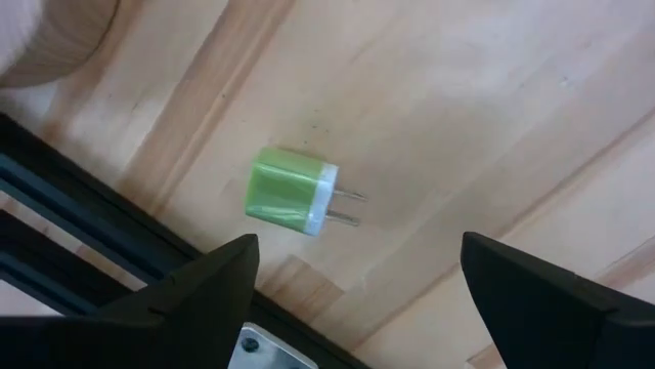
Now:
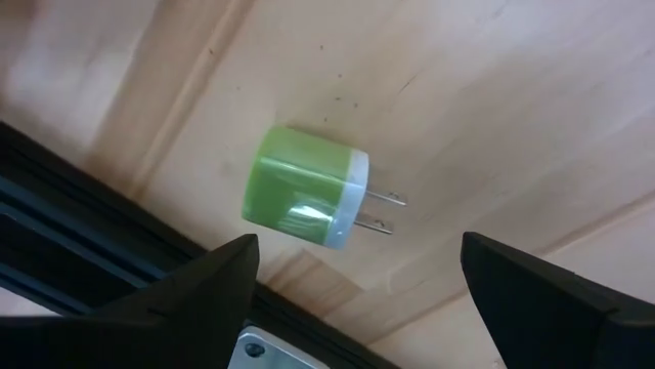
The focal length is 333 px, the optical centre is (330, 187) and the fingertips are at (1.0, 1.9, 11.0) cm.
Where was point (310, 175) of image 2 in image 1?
[292, 176]
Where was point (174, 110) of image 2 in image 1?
[194, 139]
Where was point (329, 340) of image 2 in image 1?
[317, 343]
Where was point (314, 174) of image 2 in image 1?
[295, 175]
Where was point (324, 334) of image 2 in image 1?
[313, 337]
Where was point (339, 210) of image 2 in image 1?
[314, 202]
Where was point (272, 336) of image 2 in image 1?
[267, 332]
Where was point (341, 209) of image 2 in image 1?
[315, 201]
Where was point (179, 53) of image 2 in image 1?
[201, 98]
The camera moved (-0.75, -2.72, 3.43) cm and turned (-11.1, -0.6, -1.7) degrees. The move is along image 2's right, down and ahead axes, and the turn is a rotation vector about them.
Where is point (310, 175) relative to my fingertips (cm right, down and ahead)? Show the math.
In image 1: (292, 176)
Lens distortion: small
Corrected for the turn = (292, 176) rotated by (11.1, 0.6, 1.7) degrees = (296, 109)
Disparity in y = 109 - 175 = -66 px
Pixels from centre = 109 - 187 = -78 px
Depth = (focal length * move down - pixels from centre * move ahead) / disparity = (333 * (-2.72) - (-78) * 3.43) / (-66) = (-905.76 - (-267.54)) / (-66) = -638.22 / (-66) = 9.7 cm
Right of the camera = (x - centre x) * depth / focal length = (310 - 330) * 9.7 / 333 = -0.6 cm
Down from the camera = (y - centre y) * depth / focal length = (175 - 187) * 9.7 / 333 = -0.3 cm
Offset = (right, down, depth) - fingertips = (-0.6, -0.3, 9.7) - (1.0, 1.9, 11.0) = (-1.6, -2.2, -1.3) cm
Would closing now pinch that exact spot? no
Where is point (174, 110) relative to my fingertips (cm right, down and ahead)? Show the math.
In image 1: (194, 139)
Lens distortion: small
Corrected for the turn = (194, 139) rotated by (11.1, 0.6, 1.7) degrees = (194, 66)
Disparity in y = 66 - 110 = -44 px
Pixels from centre = 66 - 187 = -121 px
Depth = (focal length * move down - pixels from centre * move ahead) / disparity = (333 * (-2.72) - (-121) * 3.43) / (-44) = (-905.76 - (-415.03)) / (-44) = -490.73 / (-44) = 11.2 cm
Right of the camera = (x - centre x) * depth / focal length = (174 - 330) * 11.2 / 333 = -5.2 cm
Down from the camera = (y - centre y) * depth / focal length = (110 - 187) * 11.2 / 333 = -2.6 cm
Offset = (right, down, depth) - fingertips = (-5.2, -2.6, 11.2) - (1.0, 1.9, 11.0) = (-6.2, -4.5, 0.2) cm
Would closing now pinch that exact spot? no
